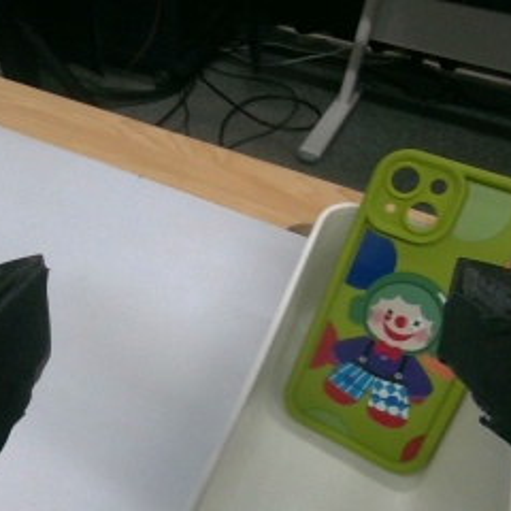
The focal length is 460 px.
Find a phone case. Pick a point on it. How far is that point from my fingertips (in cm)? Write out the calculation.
Where the fingertips would meet: at (233, 281), depth ≈ 11.2 cm
Phone case: at (375, 394), depth ≈ 23.2 cm
Forward = object depth - fingertip depth = 23.2 - 11.2 = 12.0 cm
Right of the fingertips ≈ 8.1 cm
Down from the fingertips ≈ 6.4 cm
Total distance = √(forward² + right² + down²) = √(12.0² + 8.1² + 6.4²) = 15.8 cm
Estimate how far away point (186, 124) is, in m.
1.59
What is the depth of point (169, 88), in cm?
169.0
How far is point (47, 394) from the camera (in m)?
0.26
